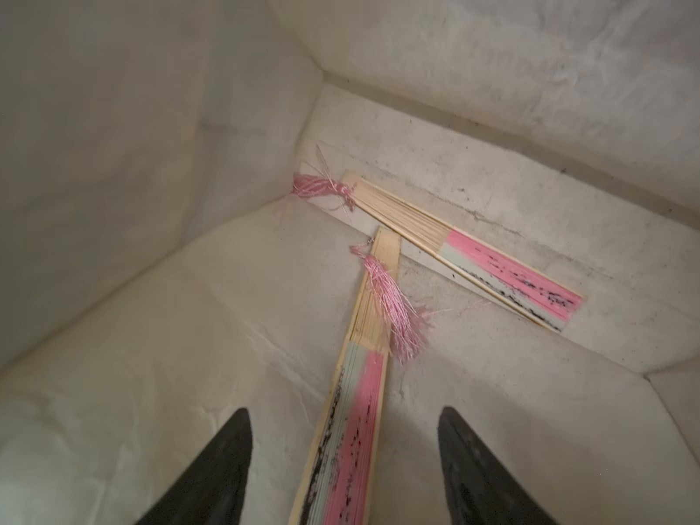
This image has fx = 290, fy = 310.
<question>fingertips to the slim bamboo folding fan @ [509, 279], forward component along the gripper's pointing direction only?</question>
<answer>Still 5.5 in.</answer>
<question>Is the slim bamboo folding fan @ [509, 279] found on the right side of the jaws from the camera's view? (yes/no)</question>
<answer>Yes</answer>
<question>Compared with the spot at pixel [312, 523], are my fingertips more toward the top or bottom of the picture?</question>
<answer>The fingertips are closer to the top edge than the spot at pixel [312, 523].</answer>
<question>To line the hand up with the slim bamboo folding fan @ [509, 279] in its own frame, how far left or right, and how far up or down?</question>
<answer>You'd move 5.4 in right and 1.2 in down.</answer>
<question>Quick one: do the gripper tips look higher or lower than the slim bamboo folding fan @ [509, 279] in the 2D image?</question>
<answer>In the 2D image, the gripper tips appear lower than the slim bamboo folding fan @ [509, 279].</answer>
